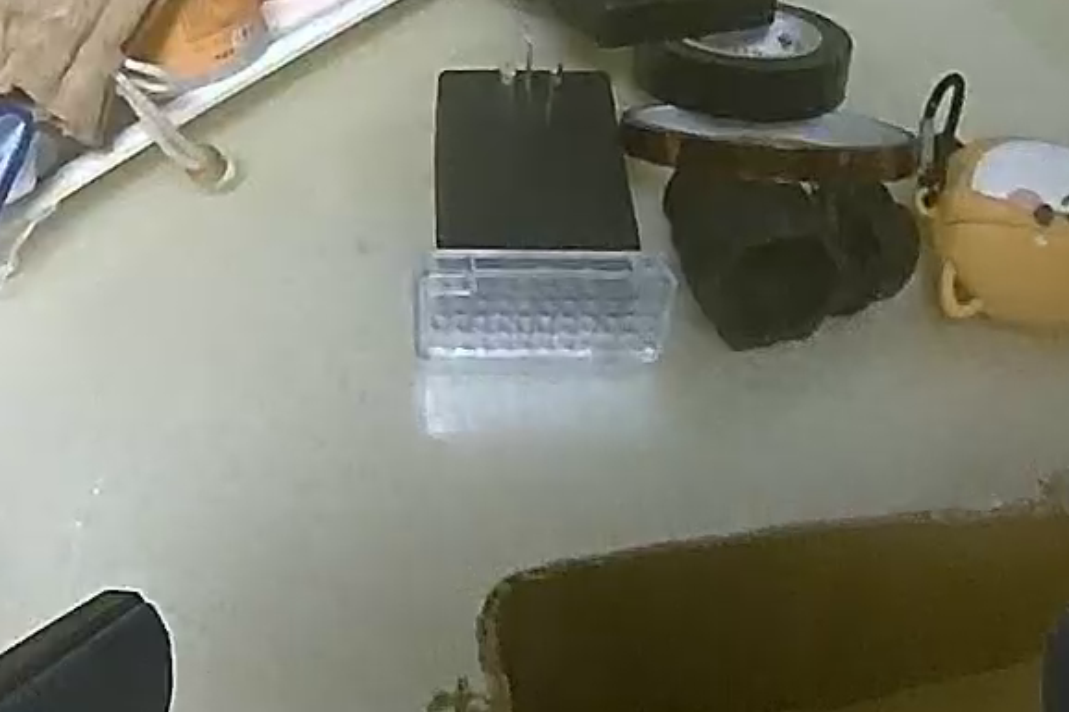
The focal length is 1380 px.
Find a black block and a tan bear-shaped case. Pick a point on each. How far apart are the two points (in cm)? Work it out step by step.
Black block: pixel (790, 256), depth ~ 36.6 cm
Tan bear-shaped case: pixel (1040, 237), depth ~ 37.3 cm
Gap across the image ~ 7.3 cm
Depth gap = 37.3 - 36.6 = 0.7 cm
Distance = sqrt(gap across the image**2 + depth gap**2) = sqrt(7.3**2 + 0.7**2) = 7.3 cm
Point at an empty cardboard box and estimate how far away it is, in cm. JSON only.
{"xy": [901, 635], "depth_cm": 28.4}
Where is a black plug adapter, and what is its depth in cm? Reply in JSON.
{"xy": [535, 163], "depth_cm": 39.0}
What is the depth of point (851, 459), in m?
0.366
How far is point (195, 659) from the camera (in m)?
0.301
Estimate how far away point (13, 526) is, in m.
0.319
